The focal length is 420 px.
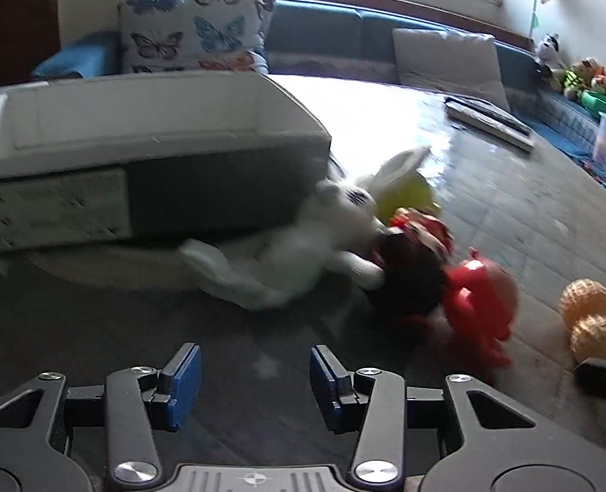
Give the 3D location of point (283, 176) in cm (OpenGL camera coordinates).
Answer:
(-1.3, 5.0, -29.5)

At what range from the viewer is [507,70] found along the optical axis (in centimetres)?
197.0

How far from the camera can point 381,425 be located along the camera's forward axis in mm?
78

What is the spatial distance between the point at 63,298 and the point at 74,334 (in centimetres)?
4.1

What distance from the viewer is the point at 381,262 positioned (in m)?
0.264

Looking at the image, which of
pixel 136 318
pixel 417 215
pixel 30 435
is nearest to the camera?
pixel 30 435

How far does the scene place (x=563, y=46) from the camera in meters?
1.985

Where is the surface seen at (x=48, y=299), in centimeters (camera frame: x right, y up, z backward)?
(-18.4, -3.9, -25.8)

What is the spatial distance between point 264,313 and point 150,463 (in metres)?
0.211

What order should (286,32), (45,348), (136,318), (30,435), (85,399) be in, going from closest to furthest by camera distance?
1. (30,435)
2. (85,399)
3. (45,348)
4. (136,318)
5. (286,32)

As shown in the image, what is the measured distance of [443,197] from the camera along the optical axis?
45.1 cm

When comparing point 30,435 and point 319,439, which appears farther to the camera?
point 319,439

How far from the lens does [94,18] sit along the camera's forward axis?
5.381 ft

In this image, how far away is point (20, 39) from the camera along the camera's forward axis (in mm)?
1745

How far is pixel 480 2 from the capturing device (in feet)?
8.213

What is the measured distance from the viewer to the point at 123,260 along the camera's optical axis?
0.280 meters

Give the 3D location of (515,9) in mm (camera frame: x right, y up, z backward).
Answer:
(1585, 1691, -2346)

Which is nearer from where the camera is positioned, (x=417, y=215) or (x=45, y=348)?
(x=45, y=348)

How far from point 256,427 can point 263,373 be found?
0.122 feet

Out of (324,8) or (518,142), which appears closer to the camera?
(518,142)

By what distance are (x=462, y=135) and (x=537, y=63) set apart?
200.3 centimetres

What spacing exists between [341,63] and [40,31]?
5.511 feet

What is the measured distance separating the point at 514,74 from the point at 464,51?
15.69 inches
